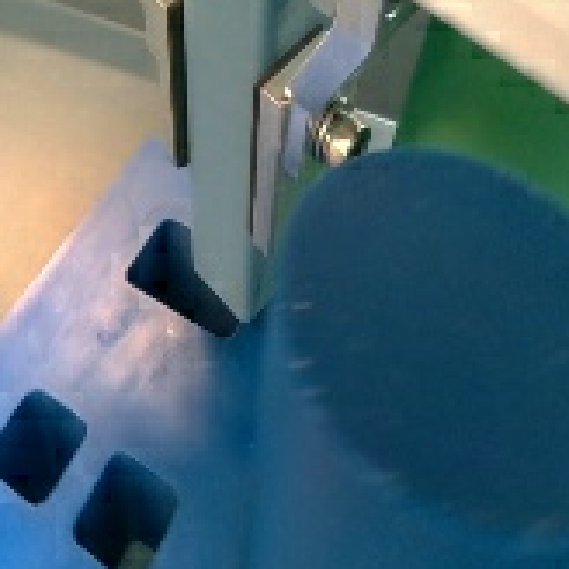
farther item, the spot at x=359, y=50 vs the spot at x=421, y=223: the spot at x=359, y=50
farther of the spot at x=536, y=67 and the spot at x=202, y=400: the spot at x=202, y=400
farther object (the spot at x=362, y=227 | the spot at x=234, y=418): the spot at x=234, y=418
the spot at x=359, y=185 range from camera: 68 millimetres
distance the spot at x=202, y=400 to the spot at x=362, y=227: 112 millimetres
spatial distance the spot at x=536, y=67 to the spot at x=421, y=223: 20 millimetres
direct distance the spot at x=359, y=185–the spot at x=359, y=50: 46 millimetres
